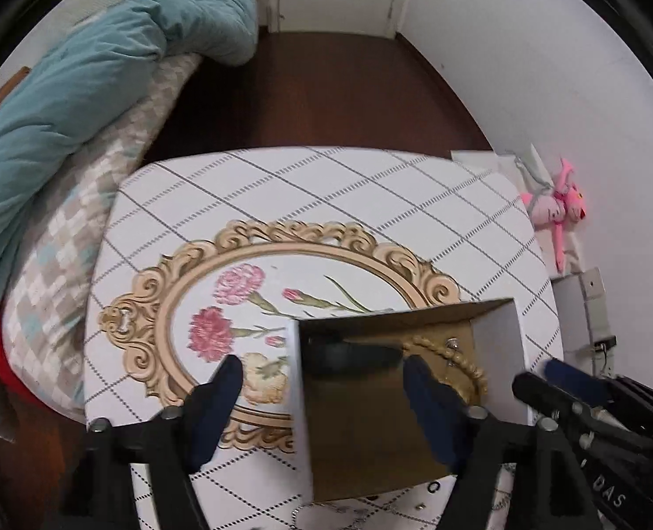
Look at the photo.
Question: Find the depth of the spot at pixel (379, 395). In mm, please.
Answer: about 204 millimeters

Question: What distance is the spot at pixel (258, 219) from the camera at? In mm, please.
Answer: about 259 millimeters

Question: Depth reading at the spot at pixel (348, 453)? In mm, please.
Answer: about 183 millimeters

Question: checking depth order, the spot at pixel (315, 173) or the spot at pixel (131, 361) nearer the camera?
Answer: the spot at pixel (131, 361)

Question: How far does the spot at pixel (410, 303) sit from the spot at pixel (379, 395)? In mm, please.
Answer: about 88 millimeters

